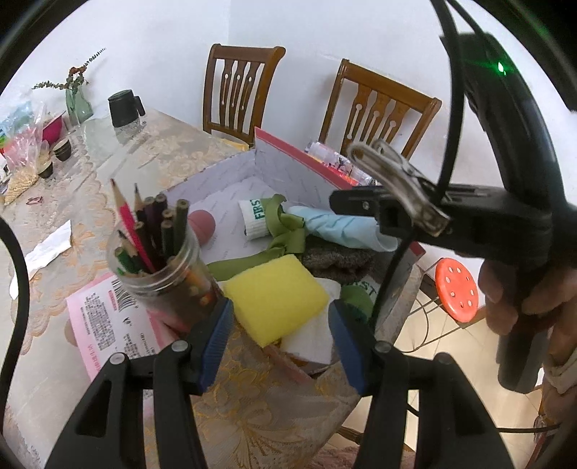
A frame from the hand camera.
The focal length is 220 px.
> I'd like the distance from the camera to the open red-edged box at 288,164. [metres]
0.28 m
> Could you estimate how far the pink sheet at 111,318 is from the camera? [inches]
6 in
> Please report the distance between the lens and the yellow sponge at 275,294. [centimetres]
16 cm
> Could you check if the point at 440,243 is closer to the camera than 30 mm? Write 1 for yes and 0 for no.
0
